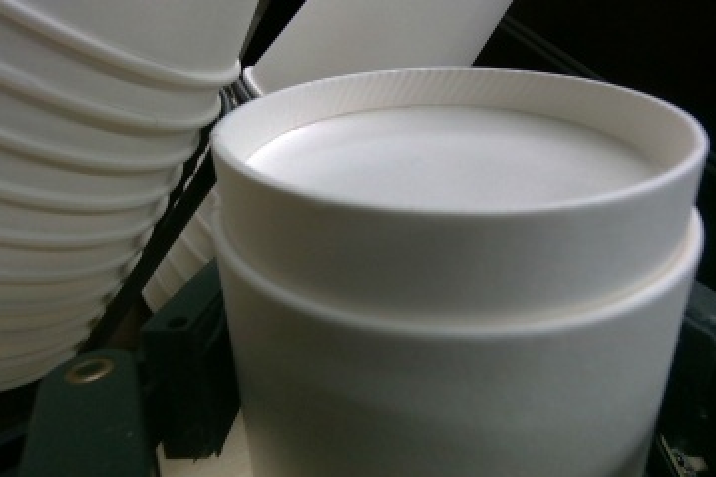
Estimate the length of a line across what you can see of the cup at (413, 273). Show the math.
Real span ≈ 6.1 cm
Endpoints: (222, 273), (693, 273)
Span in the image = 693 − 222 = 471 px
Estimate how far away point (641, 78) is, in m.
1.046
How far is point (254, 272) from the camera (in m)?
0.054
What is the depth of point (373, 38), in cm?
16.4
